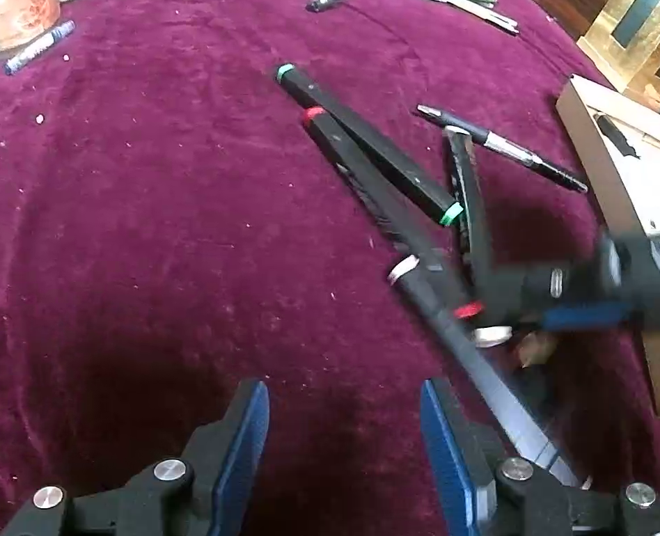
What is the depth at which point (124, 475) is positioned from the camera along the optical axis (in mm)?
135

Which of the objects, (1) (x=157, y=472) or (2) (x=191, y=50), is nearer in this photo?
(1) (x=157, y=472)

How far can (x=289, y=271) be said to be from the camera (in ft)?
0.648

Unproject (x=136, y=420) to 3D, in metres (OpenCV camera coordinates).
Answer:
(-0.075, 0.058, 0.147)

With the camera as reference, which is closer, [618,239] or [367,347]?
[618,239]

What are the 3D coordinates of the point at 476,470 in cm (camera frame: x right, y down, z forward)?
(2.8, 3.9, 7.4)

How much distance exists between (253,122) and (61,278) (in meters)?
0.140

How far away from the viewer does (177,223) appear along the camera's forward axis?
19.6 cm

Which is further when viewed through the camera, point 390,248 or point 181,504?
point 390,248

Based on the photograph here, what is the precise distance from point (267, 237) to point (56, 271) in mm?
103

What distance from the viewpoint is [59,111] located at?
21.4 cm

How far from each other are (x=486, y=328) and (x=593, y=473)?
0.104 metres

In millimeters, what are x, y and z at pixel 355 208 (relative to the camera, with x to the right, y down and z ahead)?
(13, -32, 226)

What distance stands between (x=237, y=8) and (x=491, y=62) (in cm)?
24.3

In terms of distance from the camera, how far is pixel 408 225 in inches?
8.43

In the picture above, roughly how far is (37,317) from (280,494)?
0.126 m

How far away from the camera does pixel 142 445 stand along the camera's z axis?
0.143 meters

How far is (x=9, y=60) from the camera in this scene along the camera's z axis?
0.221 meters

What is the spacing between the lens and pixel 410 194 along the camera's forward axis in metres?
0.236

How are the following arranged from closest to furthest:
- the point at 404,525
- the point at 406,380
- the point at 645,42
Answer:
the point at 404,525, the point at 406,380, the point at 645,42

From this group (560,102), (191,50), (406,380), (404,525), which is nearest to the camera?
(404,525)

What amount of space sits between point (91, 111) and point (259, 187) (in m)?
0.121

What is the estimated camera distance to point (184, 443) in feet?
0.485
